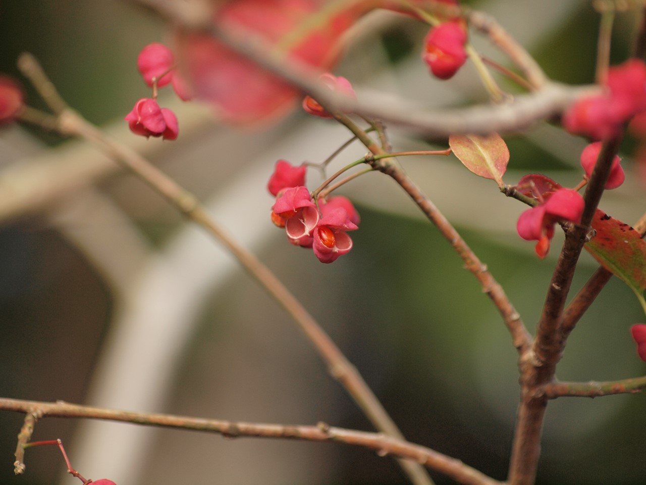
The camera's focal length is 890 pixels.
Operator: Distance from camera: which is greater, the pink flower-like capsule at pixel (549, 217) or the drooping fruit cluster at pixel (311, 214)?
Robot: The drooping fruit cluster
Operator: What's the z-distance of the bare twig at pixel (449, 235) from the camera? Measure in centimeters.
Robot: 22.6 cm
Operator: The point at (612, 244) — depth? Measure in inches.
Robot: 8.4 in
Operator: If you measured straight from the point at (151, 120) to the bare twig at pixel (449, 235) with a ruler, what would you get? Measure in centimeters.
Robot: 8.2 cm
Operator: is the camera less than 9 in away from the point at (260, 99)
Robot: Yes
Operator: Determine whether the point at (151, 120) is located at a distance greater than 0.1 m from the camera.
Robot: Yes
